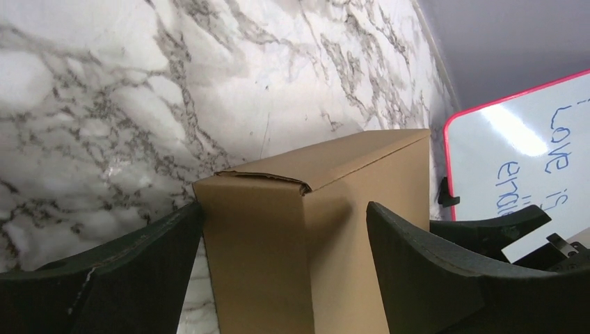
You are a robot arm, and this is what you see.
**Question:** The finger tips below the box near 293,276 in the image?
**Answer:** no

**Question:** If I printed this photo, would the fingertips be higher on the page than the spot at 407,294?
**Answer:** yes

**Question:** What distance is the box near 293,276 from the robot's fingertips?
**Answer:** 3.4 cm

